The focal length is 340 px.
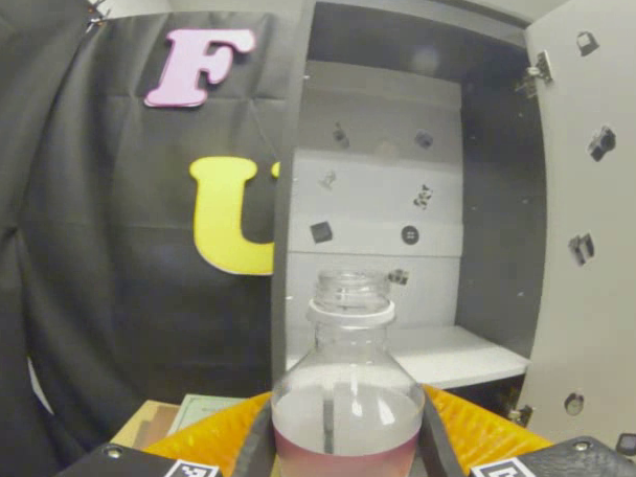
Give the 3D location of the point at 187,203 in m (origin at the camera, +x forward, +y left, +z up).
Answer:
(0.773, 0.321, 0.095)

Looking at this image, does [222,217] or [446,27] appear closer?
[446,27]

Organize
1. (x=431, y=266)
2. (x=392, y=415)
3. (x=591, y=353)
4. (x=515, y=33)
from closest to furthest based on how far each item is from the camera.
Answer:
(x=392, y=415)
(x=591, y=353)
(x=515, y=33)
(x=431, y=266)

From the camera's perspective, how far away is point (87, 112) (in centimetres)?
73.0

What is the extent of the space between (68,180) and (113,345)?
19.72 inches

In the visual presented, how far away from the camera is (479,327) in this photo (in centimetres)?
56.3

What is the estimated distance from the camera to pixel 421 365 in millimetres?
438

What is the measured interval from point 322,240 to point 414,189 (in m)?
0.226

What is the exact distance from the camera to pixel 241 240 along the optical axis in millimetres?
779

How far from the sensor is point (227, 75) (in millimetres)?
825

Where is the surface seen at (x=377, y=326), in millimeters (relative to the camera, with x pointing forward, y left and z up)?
(115, -21, -36)

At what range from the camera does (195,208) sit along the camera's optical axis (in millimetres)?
775

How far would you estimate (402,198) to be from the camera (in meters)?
0.661

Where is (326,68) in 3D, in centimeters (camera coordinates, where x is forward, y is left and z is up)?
(64.7, -1.2, 42.3)

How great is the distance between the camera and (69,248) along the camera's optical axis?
0.689m

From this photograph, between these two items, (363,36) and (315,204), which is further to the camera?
(315,204)

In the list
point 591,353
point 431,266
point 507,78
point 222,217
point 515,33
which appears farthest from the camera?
point 222,217

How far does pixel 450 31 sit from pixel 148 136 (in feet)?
2.478

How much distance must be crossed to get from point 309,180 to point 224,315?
41.9cm

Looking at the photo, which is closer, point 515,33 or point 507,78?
point 515,33

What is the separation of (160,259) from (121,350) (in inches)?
11.69

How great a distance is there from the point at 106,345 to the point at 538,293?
0.946m

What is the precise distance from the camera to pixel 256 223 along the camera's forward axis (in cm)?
79.5
